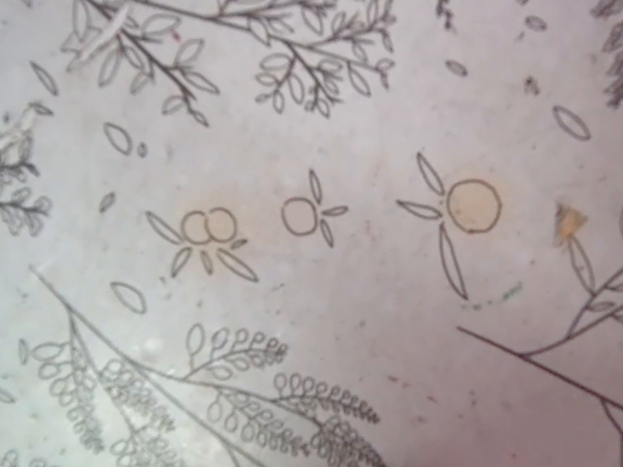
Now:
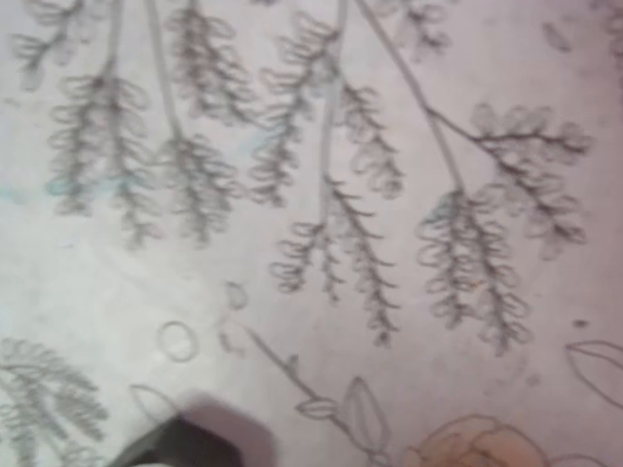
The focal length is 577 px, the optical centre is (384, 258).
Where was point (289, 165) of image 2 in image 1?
out of view
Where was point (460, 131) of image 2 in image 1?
out of view
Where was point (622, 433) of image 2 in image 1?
out of view
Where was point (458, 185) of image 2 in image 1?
out of view
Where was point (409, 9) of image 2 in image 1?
out of view
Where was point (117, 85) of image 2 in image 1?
out of view
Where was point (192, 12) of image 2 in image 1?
out of view
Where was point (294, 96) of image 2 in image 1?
out of view
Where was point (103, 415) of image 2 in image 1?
out of view
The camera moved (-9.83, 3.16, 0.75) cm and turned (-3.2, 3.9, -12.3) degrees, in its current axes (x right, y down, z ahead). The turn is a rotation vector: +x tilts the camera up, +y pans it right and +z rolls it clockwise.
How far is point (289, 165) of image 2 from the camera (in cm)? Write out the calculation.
Same point in image 1: out of view, so can't triangulate
Estimated depth ≈ 8.7 cm
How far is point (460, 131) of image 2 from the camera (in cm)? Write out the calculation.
Same point in image 1: out of view, so can't triangulate
Estimated depth ≈ 8.7 cm
